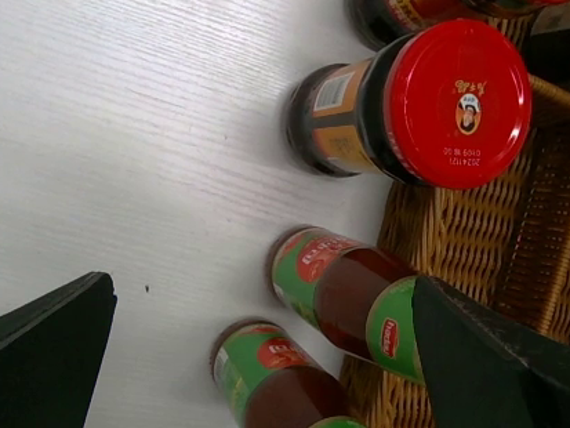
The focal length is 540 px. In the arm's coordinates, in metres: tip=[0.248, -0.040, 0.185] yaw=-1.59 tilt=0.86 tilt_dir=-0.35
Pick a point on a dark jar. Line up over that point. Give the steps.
Dark jar: pixel (435, 111)
Spot straight below the gripper: (166, 229)
Offset right in the picture ≈ 0.082 m
Offset up in the picture ≈ 0.056 m
Picture right, in the arm's axes = (cos(yaw), sin(yaw)) = (cos(-1.59), sin(-1.59)) = (-0.019, -1.000)
Picture up, in the arm's axes = (-sin(yaw), cos(yaw)) = (1.000, -0.019)
Move = offset right * picture right + offset up * picture up = 0.082 * (-0.019, -1.000) + 0.056 * (1.000, -0.019) = (0.054, -0.083) m
Target = tip + move = (0.248, -0.040) + (0.054, -0.083) = (0.302, -0.123) m
Distance to move = sqrt(0.054^2 + (-0.083)^2) = 0.099 m
Lined up before the move (within 0.02 m)? 0.099 >= 0.02, so no
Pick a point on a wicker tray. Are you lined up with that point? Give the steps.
Wicker tray: pixel (561, 245)
Spot straight below the gripper: (166, 229)
Offset right in the picture ≈ 0.236 m
Offset up in the picture ≈ -0.011 m
Picture right, in the arm's axes = (cos(yaw), sin(yaw)) = (cos(-1.59), sin(-1.59)) = (-0.019, -1.000)
Picture up, in the arm's axes = (-sin(yaw), cos(yaw)) = (1.000, -0.019)
Move = offset right * picture right + offset up * picture up = 0.236 * (-0.019, -1.000) + (-0.011) * (1.000, -0.019) = (-0.015, -0.236) m
Target = tip + move = (0.248, -0.040) + (-0.015, -0.236) = (0.233, -0.276) m
Distance to move = sqrt((-0.015)^2 + (-0.236)^2) = 0.236 m
Lined up (within 0.02 m)? 0.236 >= 0.02, so no
